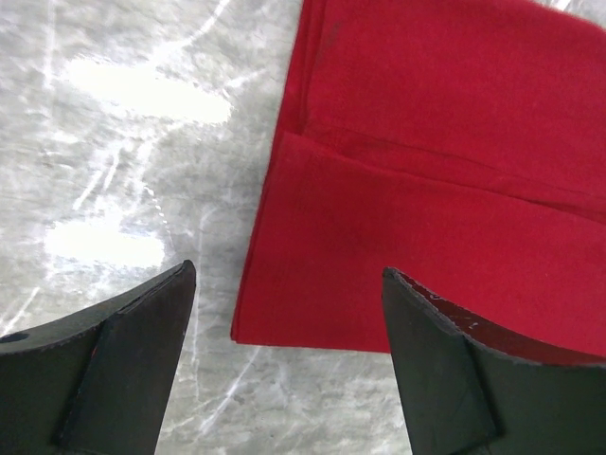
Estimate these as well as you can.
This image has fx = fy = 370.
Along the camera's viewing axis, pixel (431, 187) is 23.8cm out.
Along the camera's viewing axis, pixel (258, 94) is 20.6cm out.
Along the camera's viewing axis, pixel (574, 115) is 25.0cm out.
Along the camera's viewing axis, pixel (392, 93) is 22.1cm out.
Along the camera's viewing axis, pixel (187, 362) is 22.9cm out.
